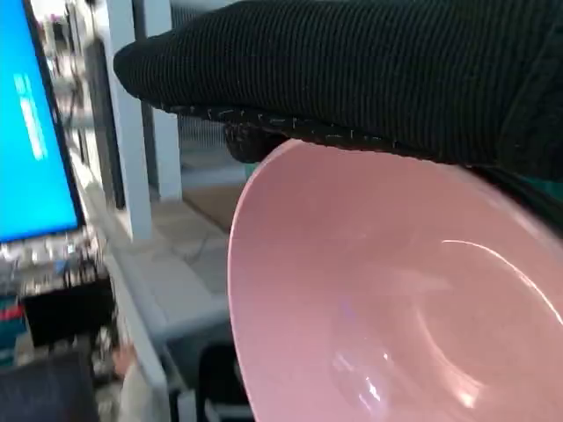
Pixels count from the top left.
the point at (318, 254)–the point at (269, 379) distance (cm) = 6.6
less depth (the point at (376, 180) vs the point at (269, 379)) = point at (376, 180)
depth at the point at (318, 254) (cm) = 16.4
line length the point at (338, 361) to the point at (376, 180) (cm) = 9.9
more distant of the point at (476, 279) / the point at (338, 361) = point at (338, 361)
